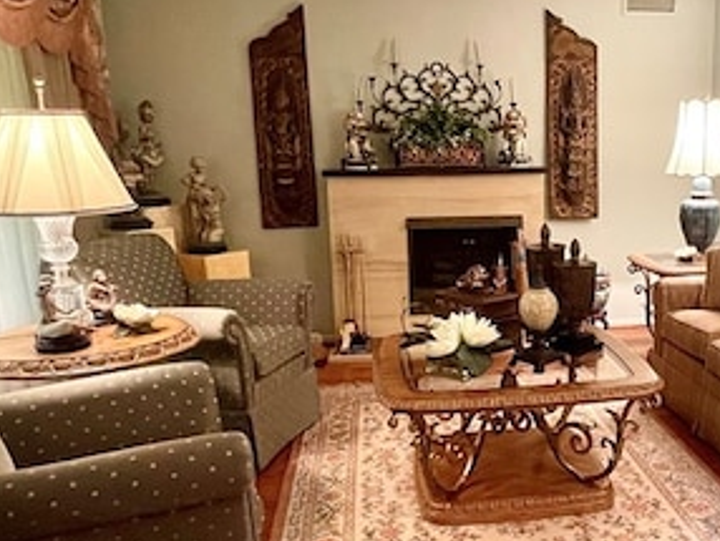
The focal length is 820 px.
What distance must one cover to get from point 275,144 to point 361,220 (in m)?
0.71

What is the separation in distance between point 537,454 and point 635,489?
404mm

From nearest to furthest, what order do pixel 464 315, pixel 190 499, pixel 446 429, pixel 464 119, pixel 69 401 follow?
pixel 190 499, pixel 69 401, pixel 464 315, pixel 446 429, pixel 464 119

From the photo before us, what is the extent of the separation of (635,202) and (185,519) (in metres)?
4.29

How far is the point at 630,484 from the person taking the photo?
9.91 feet

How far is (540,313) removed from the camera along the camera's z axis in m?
2.88

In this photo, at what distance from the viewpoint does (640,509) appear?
282cm

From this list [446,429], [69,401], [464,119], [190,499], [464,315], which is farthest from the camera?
[464,119]

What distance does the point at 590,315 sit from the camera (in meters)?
3.04

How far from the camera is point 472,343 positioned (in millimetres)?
2792

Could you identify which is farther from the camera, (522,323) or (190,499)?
(522,323)

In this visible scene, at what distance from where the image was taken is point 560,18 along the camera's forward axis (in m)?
5.19

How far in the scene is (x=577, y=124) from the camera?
5.28 m

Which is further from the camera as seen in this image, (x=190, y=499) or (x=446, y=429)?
(x=446, y=429)

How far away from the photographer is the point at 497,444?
10.7 ft

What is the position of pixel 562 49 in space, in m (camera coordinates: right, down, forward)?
(1.33, -1.44, 5.20)

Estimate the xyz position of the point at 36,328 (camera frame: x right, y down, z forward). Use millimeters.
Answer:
(-1051, 200, 2994)

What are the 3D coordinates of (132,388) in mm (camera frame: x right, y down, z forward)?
(-616, 336, 2448)

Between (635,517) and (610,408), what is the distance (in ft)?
3.48

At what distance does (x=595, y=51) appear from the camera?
5224 millimetres

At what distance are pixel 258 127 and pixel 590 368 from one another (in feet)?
10.3

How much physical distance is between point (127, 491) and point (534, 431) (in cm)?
198
